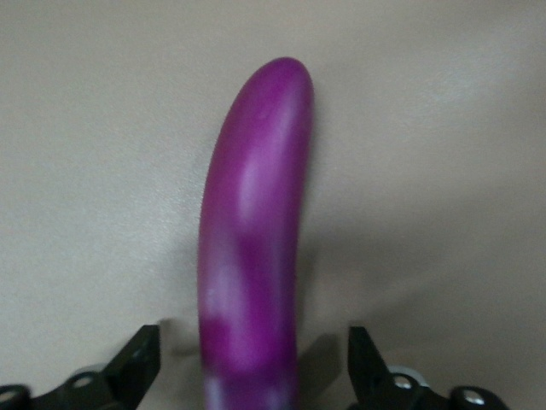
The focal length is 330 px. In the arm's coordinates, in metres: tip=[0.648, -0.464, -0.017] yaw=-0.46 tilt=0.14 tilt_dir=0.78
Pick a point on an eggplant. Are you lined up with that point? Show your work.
Eggplant: at (253, 238)
Where the gripper would land: (254, 333)
Error right in the image ~ 0.002 m
Error up in the image ~ 0.049 m
Image right, in the arm's axes = (cos(yaw), sin(yaw)) = (cos(-0.46), sin(-0.46)) = (0.896, -0.444)
Image up, in the arm's axes = (-sin(yaw), cos(yaw)) = (0.444, 0.896)
Move = error right * image right + error up * image up = 0.002 * (0.896, -0.444) + 0.049 * (0.444, 0.896) = (0.024, 0.043) m
New position = tip + move = (0.648, -0.464) + (0.024, 0.043) = (0.672, -0.421) m
Length of the move = sqrt(0.024**2 + 0.043**2) = 0.049 m
Lined up (within 0.02 m)? 0.049 >= 0.02, so no
